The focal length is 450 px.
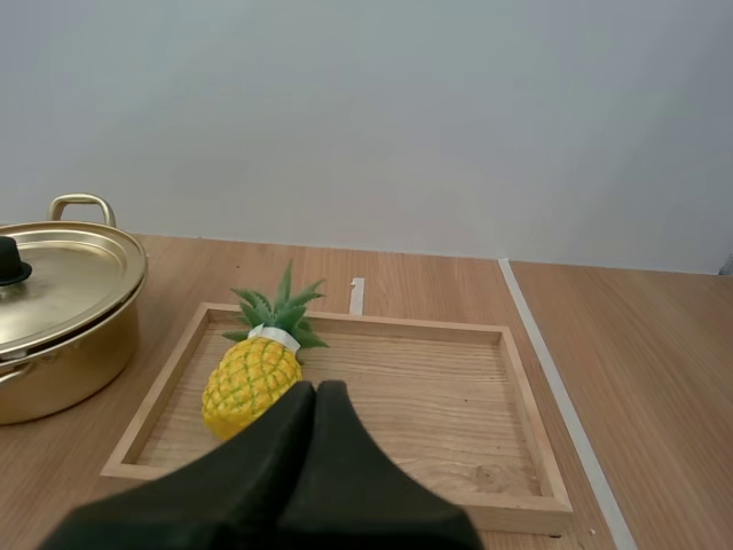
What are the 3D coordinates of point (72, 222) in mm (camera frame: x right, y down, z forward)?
(-244, -47, 362)

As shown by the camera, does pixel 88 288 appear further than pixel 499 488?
Yes

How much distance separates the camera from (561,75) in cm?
40.8

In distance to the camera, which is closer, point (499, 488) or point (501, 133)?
point (499, 488)

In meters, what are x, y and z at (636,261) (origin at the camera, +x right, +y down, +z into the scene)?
(0.312, -0.021, 0.515)

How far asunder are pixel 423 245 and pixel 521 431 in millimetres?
255

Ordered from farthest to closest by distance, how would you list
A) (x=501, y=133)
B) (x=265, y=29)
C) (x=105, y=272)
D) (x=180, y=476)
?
(x=501, y=133) → (x=265, y=29) → (x=105, y=272) → (x=180, y=476)

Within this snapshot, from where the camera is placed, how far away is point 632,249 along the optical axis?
50.6cm

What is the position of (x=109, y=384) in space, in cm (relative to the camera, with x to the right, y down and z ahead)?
(-19.1, 7.7, 32.3)

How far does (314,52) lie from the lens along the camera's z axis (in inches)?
15.83

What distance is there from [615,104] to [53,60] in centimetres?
53.3

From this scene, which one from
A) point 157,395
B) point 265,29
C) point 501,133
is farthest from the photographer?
point 501,133

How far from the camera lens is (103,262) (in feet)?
1.063

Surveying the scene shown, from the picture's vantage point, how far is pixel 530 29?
0.387 meters

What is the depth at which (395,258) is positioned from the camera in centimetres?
50.3

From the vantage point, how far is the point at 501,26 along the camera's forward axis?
387 millimetres

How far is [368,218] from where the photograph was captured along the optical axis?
496 millimetres

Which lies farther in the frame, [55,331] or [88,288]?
[88,288]

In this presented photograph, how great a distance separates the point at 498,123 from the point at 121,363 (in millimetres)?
393

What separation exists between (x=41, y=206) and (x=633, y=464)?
620mm

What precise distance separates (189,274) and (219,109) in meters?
0.167

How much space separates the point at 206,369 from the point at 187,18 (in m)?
0.306

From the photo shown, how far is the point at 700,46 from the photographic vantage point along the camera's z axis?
391mm
